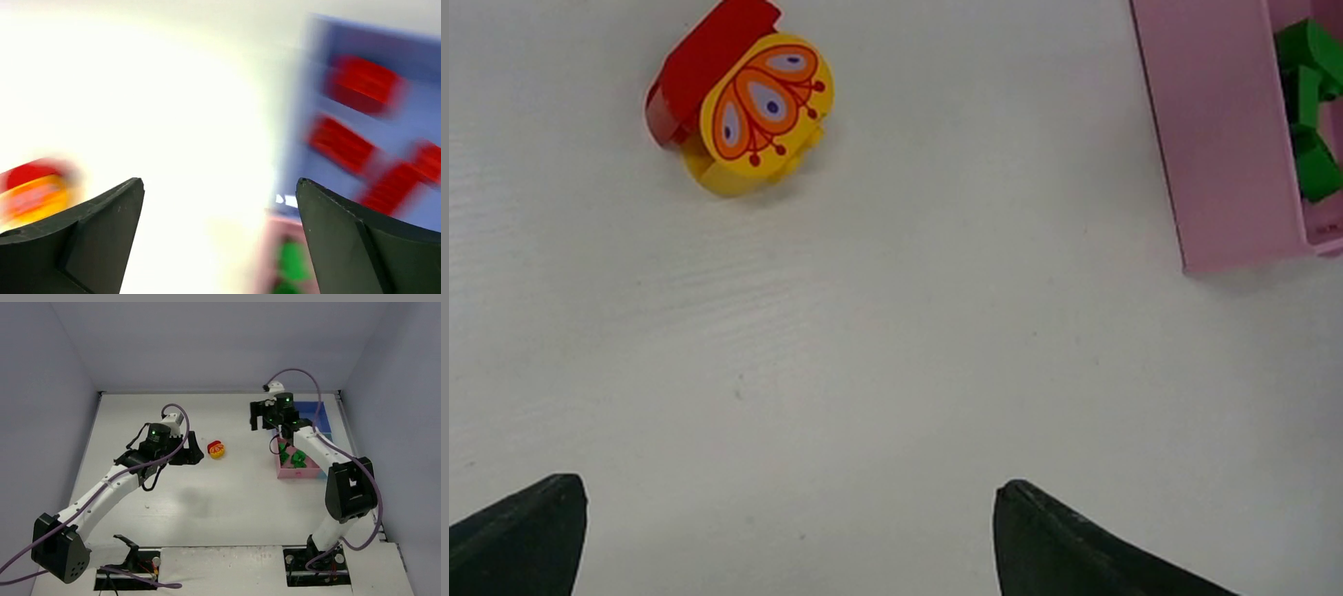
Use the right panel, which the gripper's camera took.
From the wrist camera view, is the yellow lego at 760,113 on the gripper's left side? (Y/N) Y
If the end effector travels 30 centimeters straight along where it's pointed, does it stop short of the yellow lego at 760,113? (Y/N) N
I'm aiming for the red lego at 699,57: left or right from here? left
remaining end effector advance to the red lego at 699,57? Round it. 0.19 meters
